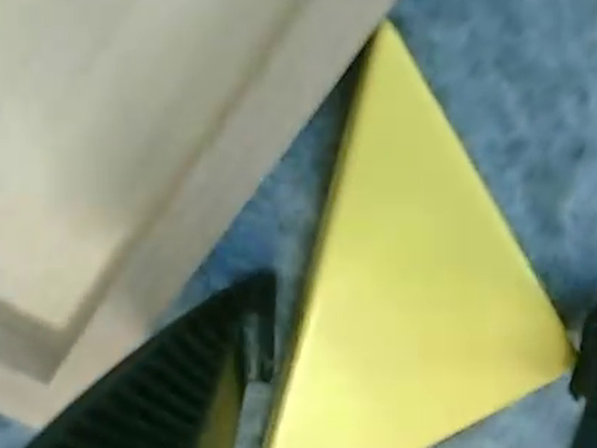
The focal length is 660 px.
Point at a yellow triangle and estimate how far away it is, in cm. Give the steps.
Pixel: (430, 326)
Opposite edges: (312, 271), (565, 337)
Size in pixels = sqrt((565 - 312)**2 + (337 - 271)**2) = 261 px
Real size ~ 4.4 cm
Depth = focal length * real size / size in pixels = 660 * 4.4 / 261 = 11.1 cm
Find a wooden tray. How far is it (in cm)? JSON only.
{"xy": [92, 15], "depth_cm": 10.0}
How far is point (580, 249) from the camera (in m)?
0.117
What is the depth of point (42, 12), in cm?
9.9
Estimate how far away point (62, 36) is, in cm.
10.1
